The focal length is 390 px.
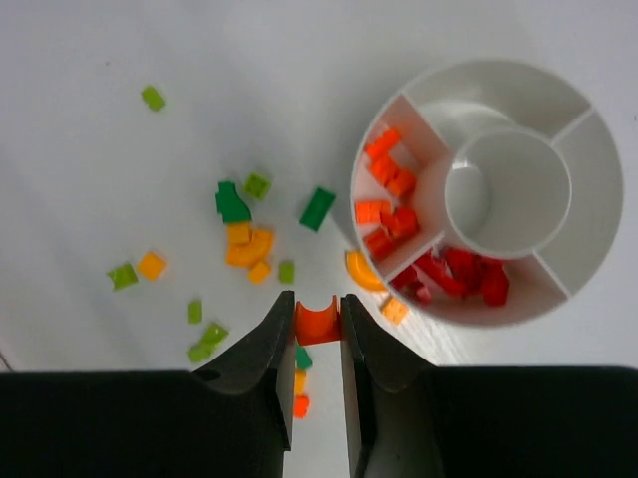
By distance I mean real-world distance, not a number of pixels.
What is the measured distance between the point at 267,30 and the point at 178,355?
0.866 ft

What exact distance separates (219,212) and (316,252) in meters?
0.079

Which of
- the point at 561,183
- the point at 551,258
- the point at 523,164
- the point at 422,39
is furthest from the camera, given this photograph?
the point at 422,39

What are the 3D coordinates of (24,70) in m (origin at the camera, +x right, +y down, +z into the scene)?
(-0.235, -0.135, 0.302)

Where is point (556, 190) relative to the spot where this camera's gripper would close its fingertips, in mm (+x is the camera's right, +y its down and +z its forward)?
(117, -48, 43)

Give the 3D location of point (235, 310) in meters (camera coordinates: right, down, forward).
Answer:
(-0.072, 0.053, 0.312)

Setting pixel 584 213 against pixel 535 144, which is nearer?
pixel 535 144

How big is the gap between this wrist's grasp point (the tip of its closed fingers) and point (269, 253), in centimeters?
16.5

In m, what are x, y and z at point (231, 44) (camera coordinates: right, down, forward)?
(-0.072, -0.153, 0.298)

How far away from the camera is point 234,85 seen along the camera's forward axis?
0.300 m

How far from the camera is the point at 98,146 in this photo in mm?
305

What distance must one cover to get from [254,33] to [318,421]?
0.310 metres

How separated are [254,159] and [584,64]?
26.3 cm

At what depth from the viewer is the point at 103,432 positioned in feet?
0.101

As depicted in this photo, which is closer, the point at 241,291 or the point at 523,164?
the point at 523,164

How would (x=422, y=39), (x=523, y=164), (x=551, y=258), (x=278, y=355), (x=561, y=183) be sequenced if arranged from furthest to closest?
(x=422, y=39) > (x=551, y=258) > (x=523, y=164) > (x=561, y=183) > (x=278, y=355)

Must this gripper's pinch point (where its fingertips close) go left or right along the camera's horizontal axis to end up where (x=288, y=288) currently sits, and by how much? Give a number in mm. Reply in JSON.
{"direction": "left", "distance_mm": 27}

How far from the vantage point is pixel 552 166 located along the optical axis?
0.190 m

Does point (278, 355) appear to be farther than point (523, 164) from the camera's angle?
No

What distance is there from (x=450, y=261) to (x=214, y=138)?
0.648 feet

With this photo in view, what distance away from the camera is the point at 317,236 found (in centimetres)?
30.7

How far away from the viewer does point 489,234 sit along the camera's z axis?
23.8 cm

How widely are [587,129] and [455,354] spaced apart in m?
0.184

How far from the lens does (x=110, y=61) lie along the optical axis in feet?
0.986

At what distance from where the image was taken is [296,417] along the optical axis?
12.44 inches

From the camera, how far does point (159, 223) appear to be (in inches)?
12.13

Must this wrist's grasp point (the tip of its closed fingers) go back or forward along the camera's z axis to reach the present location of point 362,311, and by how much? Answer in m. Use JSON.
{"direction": "back", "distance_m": 0.028}
